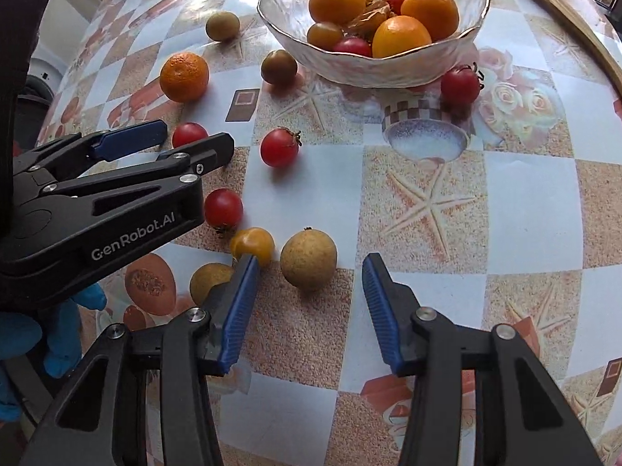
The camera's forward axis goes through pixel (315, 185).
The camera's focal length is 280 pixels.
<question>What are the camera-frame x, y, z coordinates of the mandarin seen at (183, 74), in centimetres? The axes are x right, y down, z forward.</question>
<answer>-8.4, -7.8, 16.2</answer>
